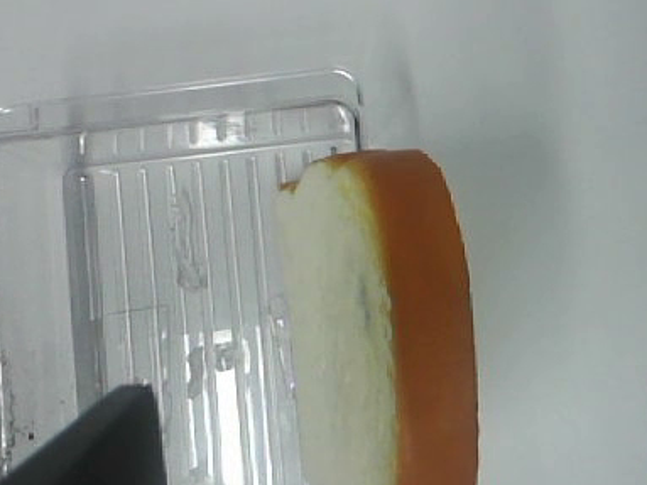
Q: The gripper tips — how far from the slice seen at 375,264?
A: Right now, the slice is 0.078 meters from the gripper tips.
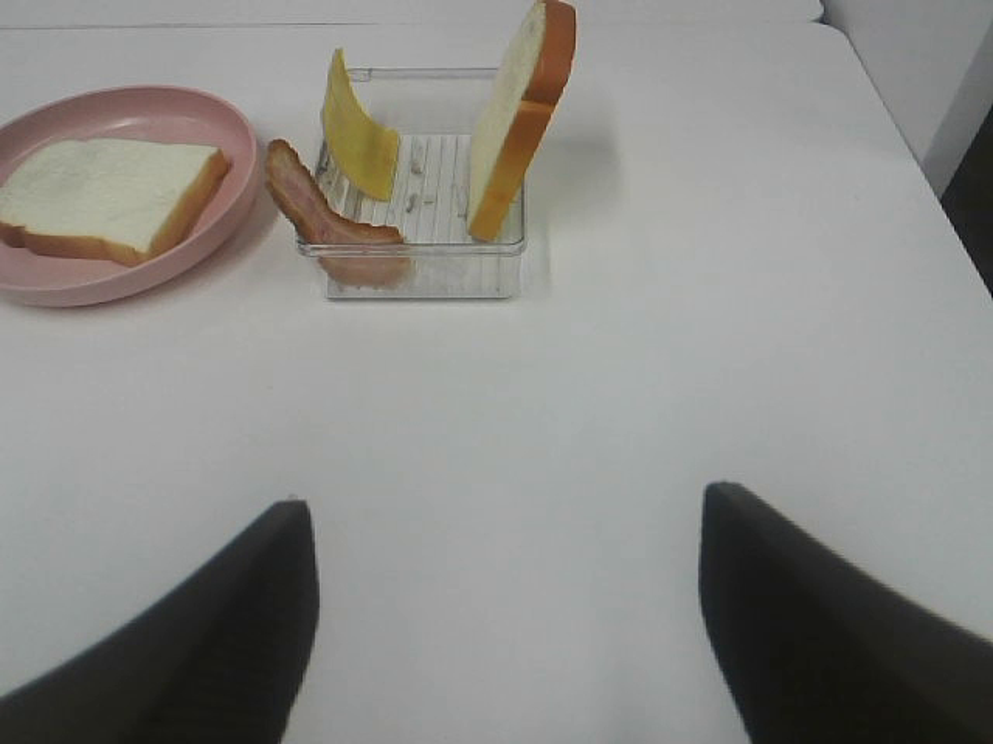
Q: The gripper tips — how far from the crust seen at 553,65?
A: Right now, the crust seen at 553,65 is 0.327 meters from the gripper tips.
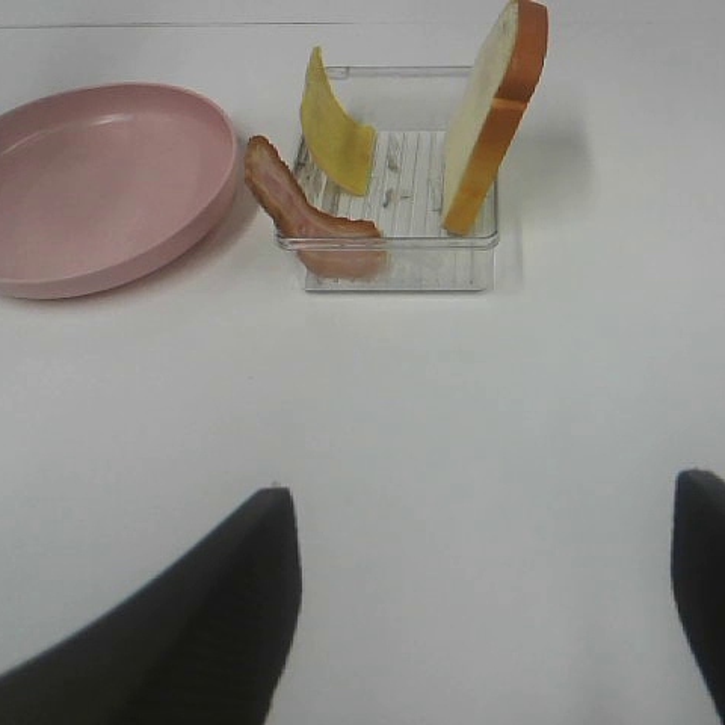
Q: The gripper tips — how far from the slice seen at 506,71?
A: Right now, the slice seen at 506,71 is 0.330 meters from the gripper tips.
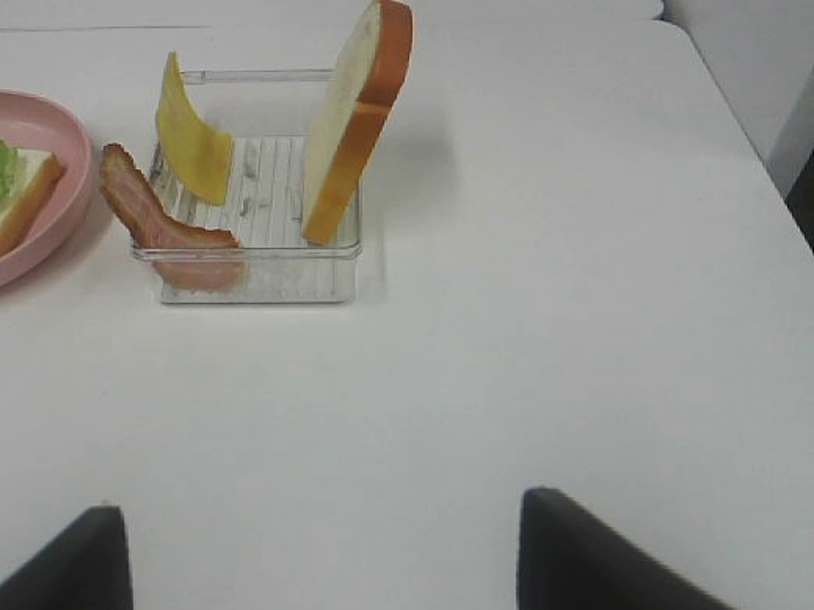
Q: The gripper tips — how far from the slice seen at 369,74?
A: Right now, the slice seen at 369,74 is 0.330 meters from the gripper tips.
